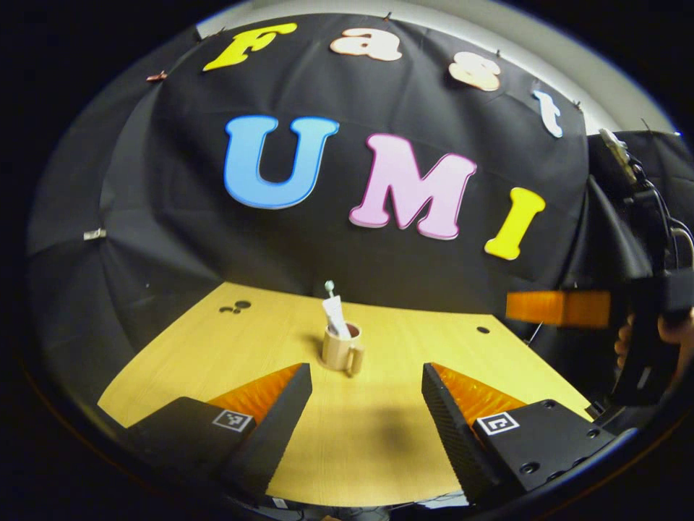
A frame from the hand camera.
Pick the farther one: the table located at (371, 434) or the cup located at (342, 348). The cup.
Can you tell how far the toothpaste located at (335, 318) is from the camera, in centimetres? 43 cm.
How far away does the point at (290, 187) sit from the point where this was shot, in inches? 25 in.
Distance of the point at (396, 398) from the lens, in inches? 15 in.
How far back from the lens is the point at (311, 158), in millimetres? 595 mm.
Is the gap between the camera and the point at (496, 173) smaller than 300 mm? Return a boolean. False
